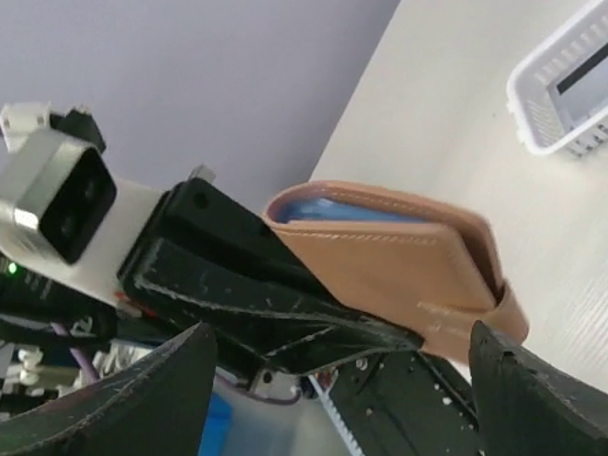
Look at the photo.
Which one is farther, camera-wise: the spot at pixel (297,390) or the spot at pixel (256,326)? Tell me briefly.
Farther: the spot at pixel (297,390)
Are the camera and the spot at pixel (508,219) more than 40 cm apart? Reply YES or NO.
YES
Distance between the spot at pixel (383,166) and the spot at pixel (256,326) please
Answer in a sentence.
I get 45.5 cm.
